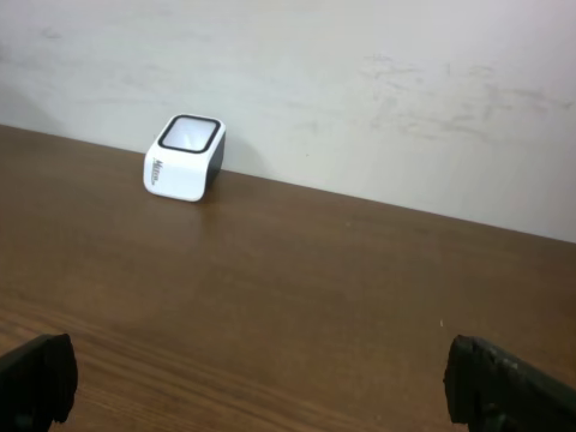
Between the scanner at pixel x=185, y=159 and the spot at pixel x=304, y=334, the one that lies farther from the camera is the scanner at pixel x=185, y=159.
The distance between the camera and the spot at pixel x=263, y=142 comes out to 24.6 inches.
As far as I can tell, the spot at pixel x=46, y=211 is 18.0 inches from the camera.
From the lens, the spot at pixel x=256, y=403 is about 11.0 inches away.
